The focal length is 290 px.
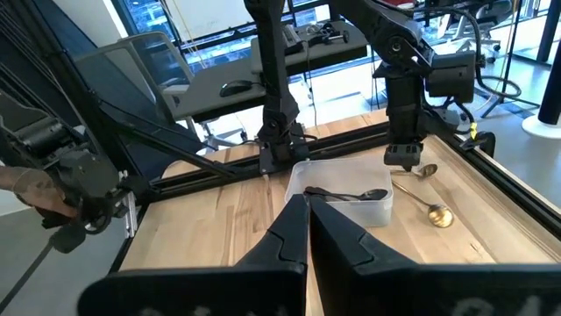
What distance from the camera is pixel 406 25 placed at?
0.411m

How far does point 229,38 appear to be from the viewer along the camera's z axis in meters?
2.996

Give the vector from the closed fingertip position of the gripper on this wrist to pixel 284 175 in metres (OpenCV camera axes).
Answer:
(-0.014, 0.023, 0.577)

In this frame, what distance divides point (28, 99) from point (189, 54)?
146.2cm

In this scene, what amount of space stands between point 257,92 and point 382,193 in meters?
0.652

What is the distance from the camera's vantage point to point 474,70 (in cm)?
40.5

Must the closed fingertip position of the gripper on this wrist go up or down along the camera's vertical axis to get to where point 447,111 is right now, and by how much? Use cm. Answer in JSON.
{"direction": "up", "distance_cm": 9.7}

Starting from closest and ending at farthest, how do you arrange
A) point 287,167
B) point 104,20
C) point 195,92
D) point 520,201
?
point 520,201, point 287,167, point 195,92, point 104,20

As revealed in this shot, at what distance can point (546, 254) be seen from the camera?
387 millimetres

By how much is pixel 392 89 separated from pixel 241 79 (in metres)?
0.817

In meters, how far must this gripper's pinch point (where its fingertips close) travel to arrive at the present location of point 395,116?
0.430

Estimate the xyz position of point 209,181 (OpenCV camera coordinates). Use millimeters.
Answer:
(-189, 58, 711)

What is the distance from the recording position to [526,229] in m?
0.422

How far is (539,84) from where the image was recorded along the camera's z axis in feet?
7.640

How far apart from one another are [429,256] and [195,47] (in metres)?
3.158

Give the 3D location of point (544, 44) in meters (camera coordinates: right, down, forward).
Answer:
(2.371, -1.038, 2.585)

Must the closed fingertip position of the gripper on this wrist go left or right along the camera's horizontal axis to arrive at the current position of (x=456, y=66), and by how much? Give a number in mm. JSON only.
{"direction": "right", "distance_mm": 238}

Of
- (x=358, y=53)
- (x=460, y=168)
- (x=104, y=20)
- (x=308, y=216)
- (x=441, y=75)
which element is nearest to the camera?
(x=308, y=216)

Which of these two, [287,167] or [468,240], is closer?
[468,240]

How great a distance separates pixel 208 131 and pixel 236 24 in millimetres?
1262

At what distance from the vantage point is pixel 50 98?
2.350 m

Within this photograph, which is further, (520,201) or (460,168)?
(460,168)

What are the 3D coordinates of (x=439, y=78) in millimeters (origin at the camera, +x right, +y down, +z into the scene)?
(229, -118, 421)

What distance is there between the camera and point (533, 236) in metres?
0.411

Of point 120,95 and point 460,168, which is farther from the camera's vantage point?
point 120,95

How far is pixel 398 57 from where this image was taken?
427 millimetres

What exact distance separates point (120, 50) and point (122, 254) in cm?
165.0
